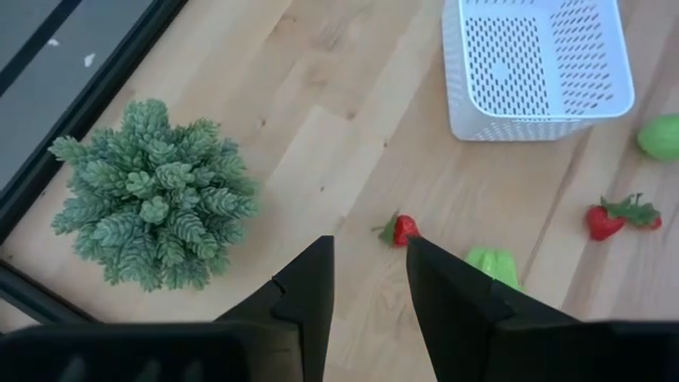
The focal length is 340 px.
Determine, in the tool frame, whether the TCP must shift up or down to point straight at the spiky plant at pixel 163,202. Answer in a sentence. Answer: For pointing at the spiky plant at pixel 163,202, the required vertical shift in the gripper's own frame is down.
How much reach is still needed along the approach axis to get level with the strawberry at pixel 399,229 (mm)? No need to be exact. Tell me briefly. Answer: Still 208mm.
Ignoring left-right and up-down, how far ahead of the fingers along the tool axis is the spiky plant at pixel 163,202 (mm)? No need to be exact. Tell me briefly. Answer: Estimated 121mm.
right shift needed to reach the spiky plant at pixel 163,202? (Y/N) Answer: N
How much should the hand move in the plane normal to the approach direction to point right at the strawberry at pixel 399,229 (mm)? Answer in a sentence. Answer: To line the gripper up with the strawberry at pixel 399,229 in its own frame, it should move 45mm to the right and 92mm down.
